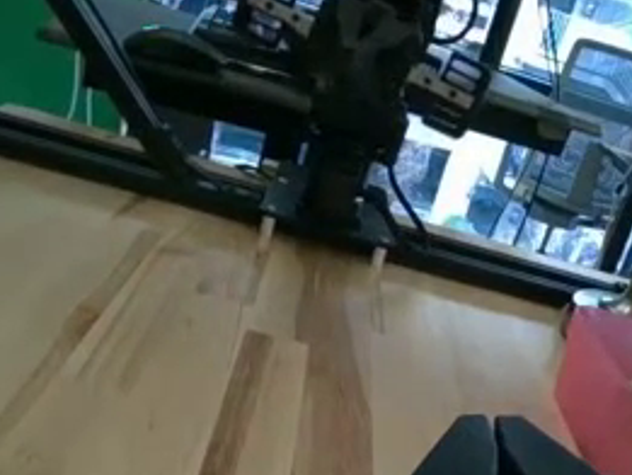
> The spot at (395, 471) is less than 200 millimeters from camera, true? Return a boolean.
false
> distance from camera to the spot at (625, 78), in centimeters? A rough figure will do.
~331 centimeters
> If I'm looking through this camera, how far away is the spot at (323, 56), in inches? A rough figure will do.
~22 inches
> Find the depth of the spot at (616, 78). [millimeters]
~3321 millimeters
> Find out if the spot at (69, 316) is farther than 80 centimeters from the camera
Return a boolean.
false
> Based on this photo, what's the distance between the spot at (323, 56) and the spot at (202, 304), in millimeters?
~190 millimeters
